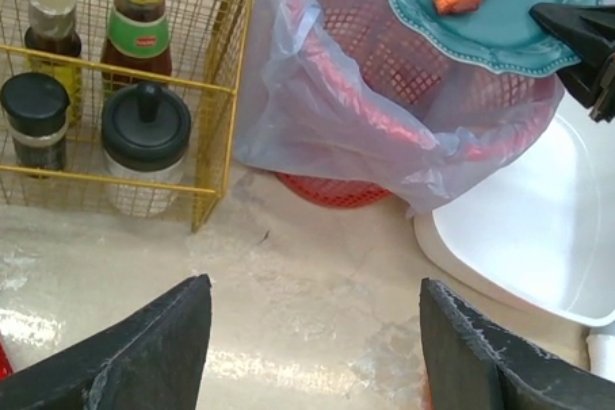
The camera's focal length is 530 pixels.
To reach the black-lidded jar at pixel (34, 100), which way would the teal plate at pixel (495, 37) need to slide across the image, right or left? left
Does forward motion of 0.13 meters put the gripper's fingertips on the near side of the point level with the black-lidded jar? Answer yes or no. yes
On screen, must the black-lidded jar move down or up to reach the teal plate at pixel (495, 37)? up
